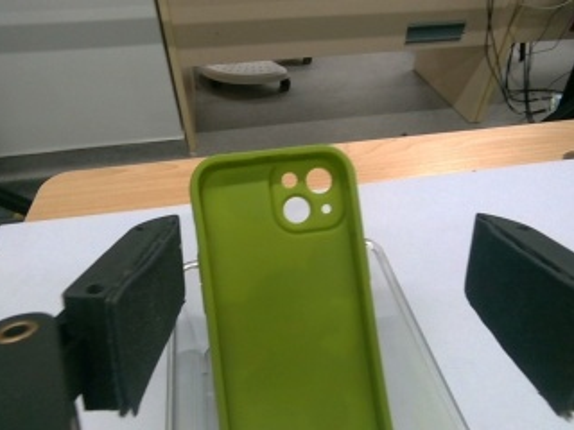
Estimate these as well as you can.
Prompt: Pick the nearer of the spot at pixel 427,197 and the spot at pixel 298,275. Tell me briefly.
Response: The spot at pixel 298,275 is closest.

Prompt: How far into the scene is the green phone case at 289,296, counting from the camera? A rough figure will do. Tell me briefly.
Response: Close to 181 millimeters.

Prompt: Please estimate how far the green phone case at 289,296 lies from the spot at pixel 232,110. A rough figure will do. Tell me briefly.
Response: Straight line: 1625 millimeters.

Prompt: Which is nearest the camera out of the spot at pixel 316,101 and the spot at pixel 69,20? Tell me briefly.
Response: The spot at pixel 69,20 is the nearer one.

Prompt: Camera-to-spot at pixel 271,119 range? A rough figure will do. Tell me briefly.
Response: It's about 1655 millimeters away.

